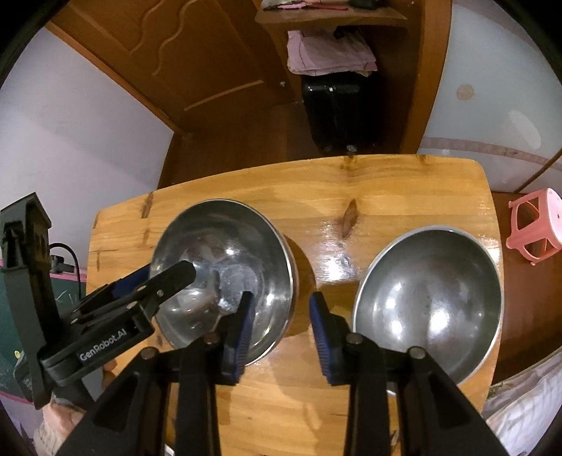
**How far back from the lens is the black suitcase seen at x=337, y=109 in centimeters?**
62.7

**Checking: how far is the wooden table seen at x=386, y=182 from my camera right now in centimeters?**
17.9

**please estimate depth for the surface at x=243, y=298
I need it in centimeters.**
11.2

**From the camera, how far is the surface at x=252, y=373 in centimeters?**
18.0

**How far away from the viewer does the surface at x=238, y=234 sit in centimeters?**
15.3

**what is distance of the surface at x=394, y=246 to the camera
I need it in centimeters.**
11.5

